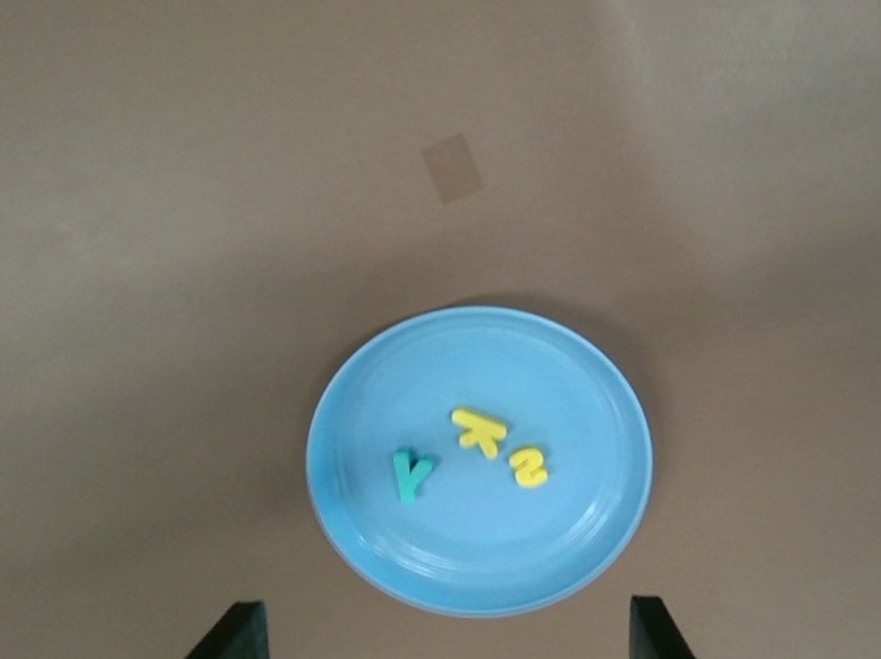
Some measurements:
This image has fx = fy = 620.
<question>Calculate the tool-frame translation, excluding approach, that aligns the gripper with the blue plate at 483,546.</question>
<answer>0.005 m right / 0.064 m down</answer>
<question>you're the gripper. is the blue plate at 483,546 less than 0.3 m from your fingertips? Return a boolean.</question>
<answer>true</answer>
